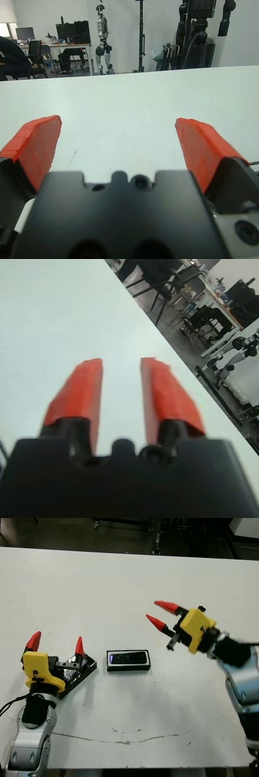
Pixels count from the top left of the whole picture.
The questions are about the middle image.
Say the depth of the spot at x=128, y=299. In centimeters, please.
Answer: 65.6 centimeters from the camera.
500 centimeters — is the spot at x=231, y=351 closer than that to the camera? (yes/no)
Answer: Yes.
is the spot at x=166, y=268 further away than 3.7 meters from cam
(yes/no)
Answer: No.
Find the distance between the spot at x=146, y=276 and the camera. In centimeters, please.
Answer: It's 286.8 centimeters away.
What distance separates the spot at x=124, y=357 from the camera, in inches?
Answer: The depth is 16.8 inches.
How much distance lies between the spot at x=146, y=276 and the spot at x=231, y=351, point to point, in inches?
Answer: approx 62.2 inches
